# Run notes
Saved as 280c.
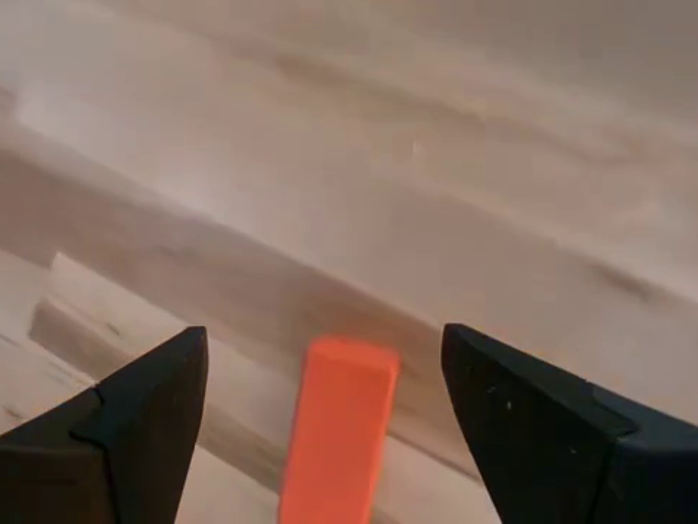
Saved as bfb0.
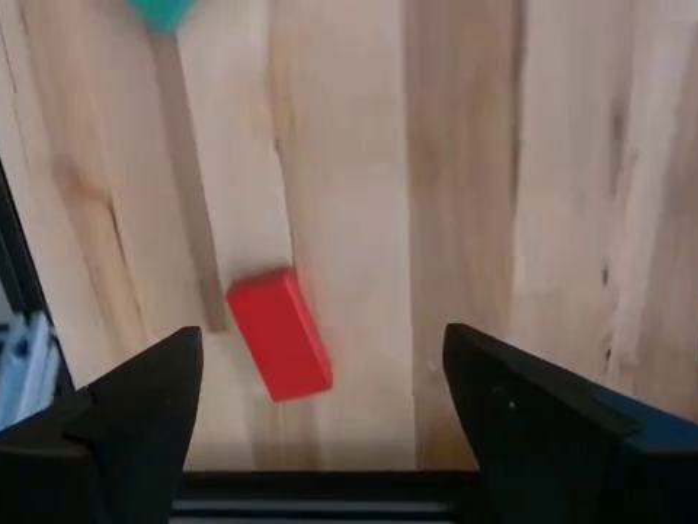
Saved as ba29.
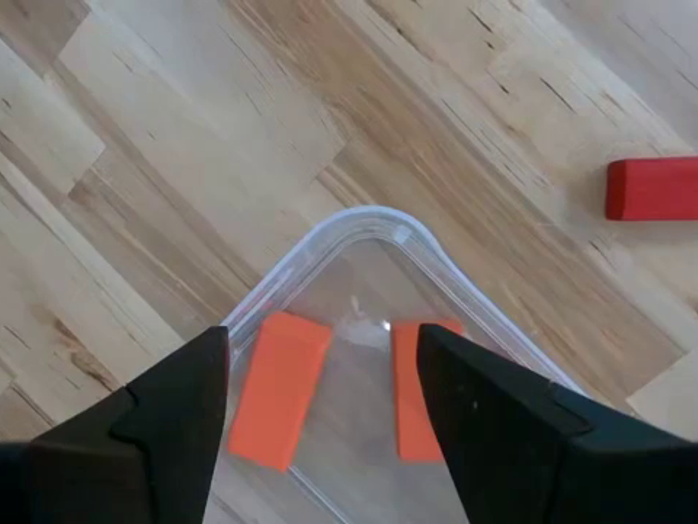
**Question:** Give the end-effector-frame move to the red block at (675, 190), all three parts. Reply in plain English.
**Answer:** Move 14.3 cm right, 1.8 cm up and 8.7 cm forward.

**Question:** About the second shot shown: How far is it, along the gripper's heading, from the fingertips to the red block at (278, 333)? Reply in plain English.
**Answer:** It's 9.4 cm.

